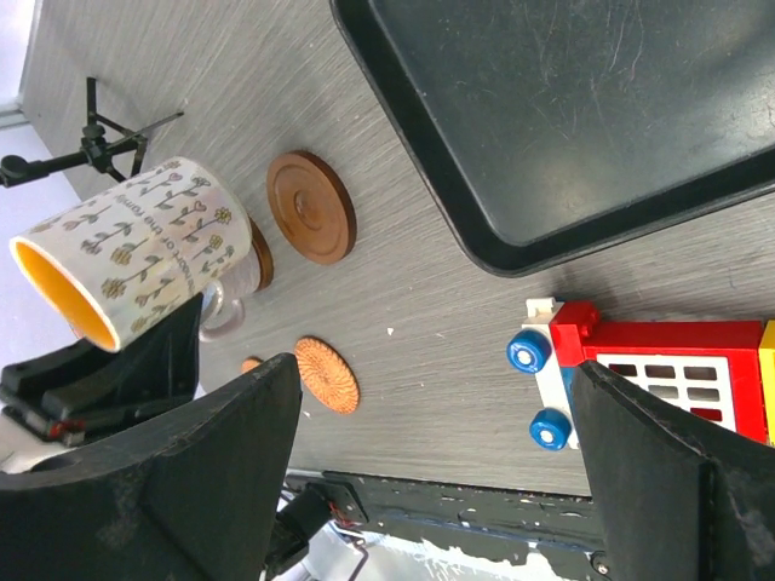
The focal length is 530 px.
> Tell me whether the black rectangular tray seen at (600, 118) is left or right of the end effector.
right
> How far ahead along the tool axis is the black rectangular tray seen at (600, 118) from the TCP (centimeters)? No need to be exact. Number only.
19
